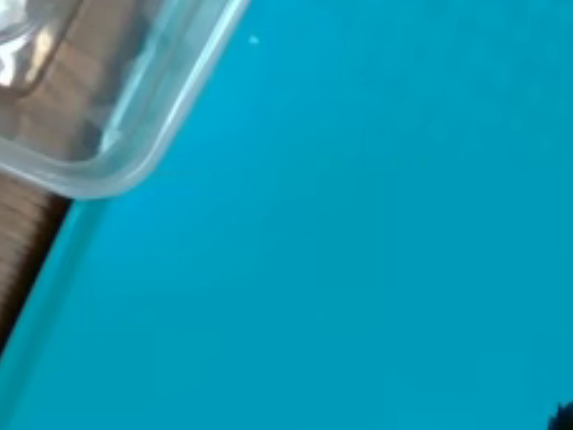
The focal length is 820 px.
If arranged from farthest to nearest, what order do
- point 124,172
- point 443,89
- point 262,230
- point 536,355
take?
point 536,355 > point 443,89 > point 262,230 > point 124,172

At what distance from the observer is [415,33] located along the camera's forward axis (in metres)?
0.34

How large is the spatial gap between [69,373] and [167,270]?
0.05 metres

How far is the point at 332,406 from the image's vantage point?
0.36 metres

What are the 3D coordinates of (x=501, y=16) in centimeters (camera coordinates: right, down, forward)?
(8.9, -8.4, 35.5)

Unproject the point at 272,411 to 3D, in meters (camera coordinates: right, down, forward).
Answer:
(-0.007, 0.080, 0.348)

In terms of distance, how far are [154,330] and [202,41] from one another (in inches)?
5.95

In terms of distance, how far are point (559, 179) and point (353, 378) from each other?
130 mm

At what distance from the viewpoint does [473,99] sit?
0.36 m

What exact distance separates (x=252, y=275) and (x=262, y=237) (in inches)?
0.61

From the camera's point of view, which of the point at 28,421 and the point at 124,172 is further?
the point at 28,421

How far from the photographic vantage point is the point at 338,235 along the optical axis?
34.3 centimetres

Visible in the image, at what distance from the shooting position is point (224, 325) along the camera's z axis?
0.33 m

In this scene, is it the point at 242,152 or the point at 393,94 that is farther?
the point at 393,94

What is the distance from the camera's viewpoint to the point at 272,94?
12.37 inches

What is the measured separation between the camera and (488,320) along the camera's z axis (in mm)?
390

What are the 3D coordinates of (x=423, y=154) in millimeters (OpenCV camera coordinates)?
(55, -26, 353)

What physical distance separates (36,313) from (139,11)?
11.4cm

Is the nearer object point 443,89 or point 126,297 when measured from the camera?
point 126,297

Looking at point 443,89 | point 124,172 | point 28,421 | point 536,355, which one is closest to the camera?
point 124,172

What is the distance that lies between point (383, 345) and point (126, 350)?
115 mm

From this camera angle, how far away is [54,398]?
301 mm

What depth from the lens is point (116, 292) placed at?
303 millimetres
